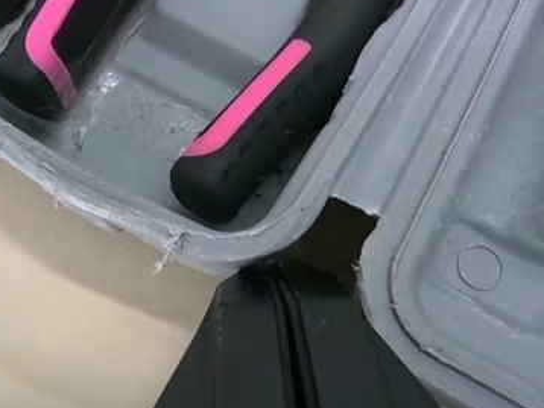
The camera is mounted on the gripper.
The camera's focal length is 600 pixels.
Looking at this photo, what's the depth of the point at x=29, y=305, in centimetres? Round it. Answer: about 10 centimetres
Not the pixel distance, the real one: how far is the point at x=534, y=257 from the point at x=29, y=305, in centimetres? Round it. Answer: about 9 centimetres
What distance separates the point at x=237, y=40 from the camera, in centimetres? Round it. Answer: about 11 centimetres
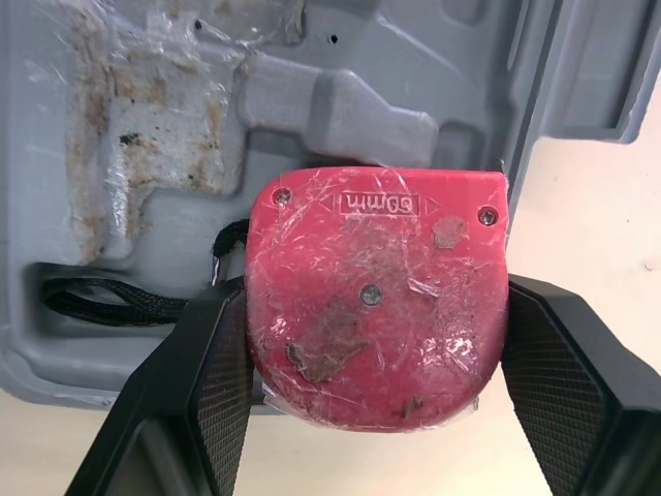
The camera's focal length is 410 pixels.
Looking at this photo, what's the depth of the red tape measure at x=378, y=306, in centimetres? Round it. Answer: about 8 centimetres
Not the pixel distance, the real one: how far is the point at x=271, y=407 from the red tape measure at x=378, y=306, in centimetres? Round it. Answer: about 5 centimetres
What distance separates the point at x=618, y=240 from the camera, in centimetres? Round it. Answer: about 15 centimetres
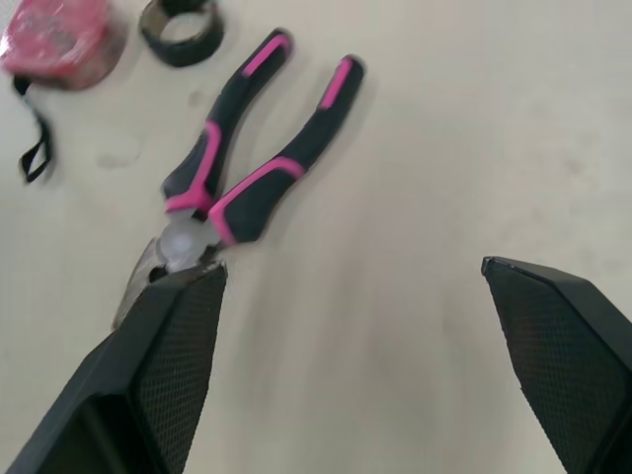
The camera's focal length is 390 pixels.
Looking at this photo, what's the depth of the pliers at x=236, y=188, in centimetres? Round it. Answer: about 16 centimetres
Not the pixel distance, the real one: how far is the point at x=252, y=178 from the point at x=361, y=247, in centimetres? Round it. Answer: about 5 centimetres
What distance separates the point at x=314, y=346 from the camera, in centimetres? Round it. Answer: about 15 centimetres
